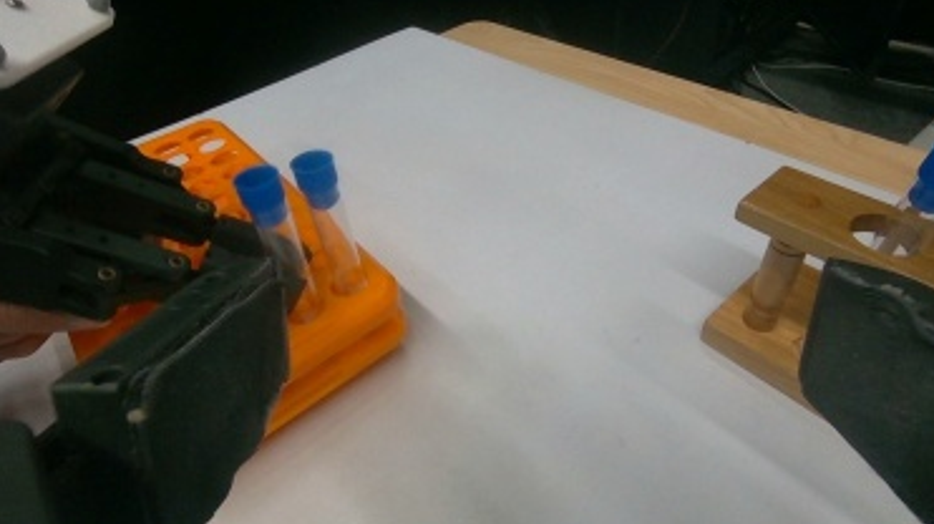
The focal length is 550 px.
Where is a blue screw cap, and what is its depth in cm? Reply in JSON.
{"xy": [260, 190], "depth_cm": 19.5}
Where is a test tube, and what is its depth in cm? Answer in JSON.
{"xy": [313, 167], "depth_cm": 20.6}
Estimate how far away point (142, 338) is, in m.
0.063
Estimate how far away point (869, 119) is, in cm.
152.7
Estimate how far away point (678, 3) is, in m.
1.431
